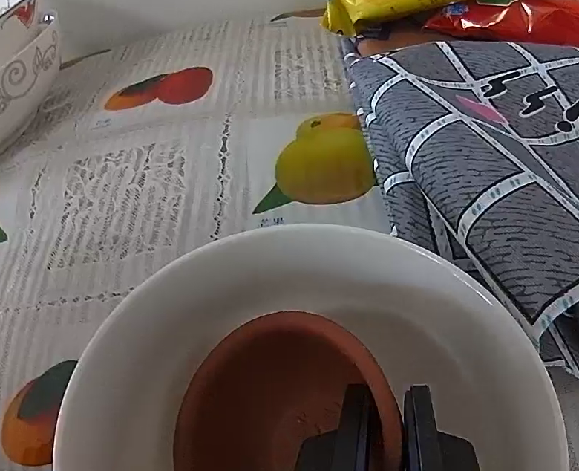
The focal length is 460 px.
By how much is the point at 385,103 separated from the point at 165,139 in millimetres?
145

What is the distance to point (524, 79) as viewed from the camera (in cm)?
19.9

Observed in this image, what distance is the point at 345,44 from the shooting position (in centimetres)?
31.9

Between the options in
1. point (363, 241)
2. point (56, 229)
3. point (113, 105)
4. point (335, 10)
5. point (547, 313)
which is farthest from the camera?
point (113, 105)

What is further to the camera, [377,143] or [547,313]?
[377,143]

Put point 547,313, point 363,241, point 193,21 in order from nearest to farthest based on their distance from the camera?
point 547,313 < point 363,241 < point 193,21

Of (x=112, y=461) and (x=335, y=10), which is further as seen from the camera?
(x=335, y=10)

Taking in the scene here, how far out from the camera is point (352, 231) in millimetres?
124

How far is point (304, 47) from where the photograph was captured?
1.098ft

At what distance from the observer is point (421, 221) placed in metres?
0.170

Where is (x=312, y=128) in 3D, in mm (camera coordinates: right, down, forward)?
(11, -58, 247)

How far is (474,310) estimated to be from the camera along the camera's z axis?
0.352 feet

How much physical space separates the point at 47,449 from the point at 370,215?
0.584ft

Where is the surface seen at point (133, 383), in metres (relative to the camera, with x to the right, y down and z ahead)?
(-0.044, 0.039, 0.116)

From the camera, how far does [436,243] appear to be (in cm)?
16.4

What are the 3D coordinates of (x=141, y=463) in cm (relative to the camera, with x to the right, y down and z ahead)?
(-4.4, 6.0, 11.0)

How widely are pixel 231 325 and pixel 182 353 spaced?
0.017 metres

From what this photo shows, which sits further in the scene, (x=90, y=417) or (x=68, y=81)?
(x=68, y=81)

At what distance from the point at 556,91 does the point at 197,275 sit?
0.619ft

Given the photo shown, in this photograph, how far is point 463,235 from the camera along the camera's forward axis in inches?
5.25

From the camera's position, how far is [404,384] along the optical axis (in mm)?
124

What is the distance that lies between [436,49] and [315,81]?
9.6 centimetres

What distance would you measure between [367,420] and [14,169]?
30.3cm
